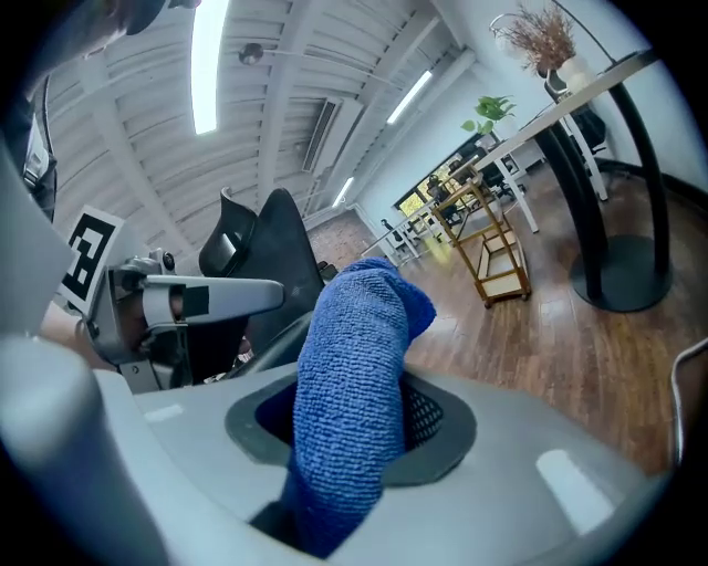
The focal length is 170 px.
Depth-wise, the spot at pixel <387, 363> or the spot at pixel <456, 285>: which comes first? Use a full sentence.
Looking at the spot at pixel <387, 363> and the spot at pixel <456, 285>, what sits nearer the lens is the spot at pixel <387, 363>.

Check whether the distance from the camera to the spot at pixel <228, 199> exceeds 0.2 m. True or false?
True.

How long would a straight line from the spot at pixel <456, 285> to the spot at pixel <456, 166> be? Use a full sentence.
The distance of the spot at pixel <456, 285> from the spot at pixel <456, 166> is about 3.36 m.

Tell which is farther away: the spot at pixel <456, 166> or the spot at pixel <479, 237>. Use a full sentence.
Comparing the spot at pixel <456, 166> with the spot at pixel <479, 237>, the object at greater depth is the spot at pixel <456, 166>.

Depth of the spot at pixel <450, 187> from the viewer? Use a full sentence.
In this image, the depth of the spot at pixel <450, 187> is roughly 3.36 m.

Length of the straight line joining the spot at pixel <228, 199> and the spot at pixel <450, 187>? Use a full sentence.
The spot at pixel <450, 187> lies at a distance from the spot at pixel <228, 199> of about 4.54 m.

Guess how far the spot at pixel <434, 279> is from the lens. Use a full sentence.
The range from the camera to the spot at pixel <434, 279> is 1.80 m.

